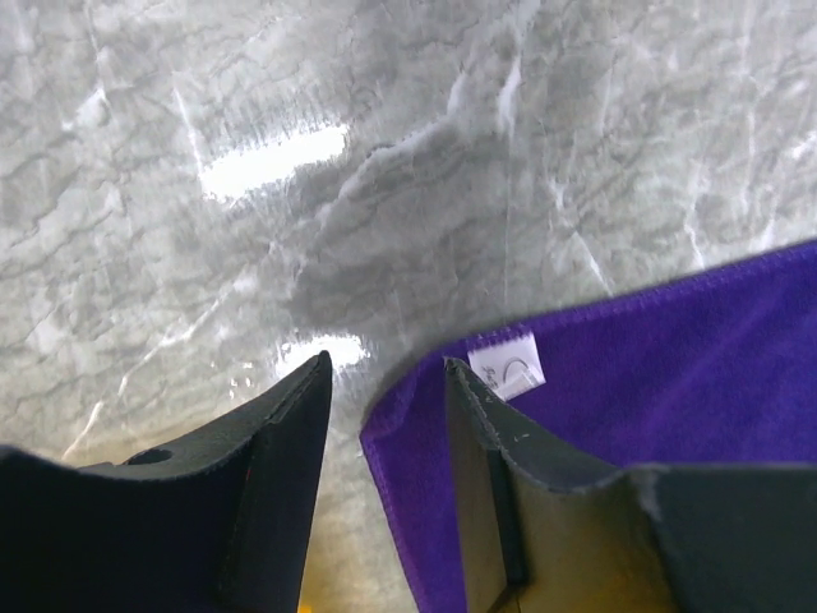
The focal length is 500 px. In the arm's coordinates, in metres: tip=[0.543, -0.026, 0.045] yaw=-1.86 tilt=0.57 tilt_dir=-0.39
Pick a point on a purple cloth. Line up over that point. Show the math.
Purple cloth: pixel (693, 369)
Where the gripper would land: (385, 336)
Gap right in the picture ≈ 0.115 m
Gap up in the picture ≈ -0.015 m
Picture right, in the arm's axes = (cos(yaw), sin(yaw)) = (cos(-1.86), sin(-1.86)) = (-0.285, -0.958)
Picture up, in the arm's axes = (-sin(yaw), cos(yaw)) = (0.958, -0.285)
Move = gap right × picture right + gap up × picture up = 0.115 × (-0.285, -0.958) + (-0.015) × (0.958, -0.285) = (-0.047, -0.106) m
Goal = tip + move = (0.543, -0.026) + (-0.047, -0.106) = (0.496, -0.132) m
Length of the move = √((-0.047)² + (-0.106)²) = 0.116 m
Lined up to begin with (within 0.02 m)? 0.116 ≥ 0.02, so no
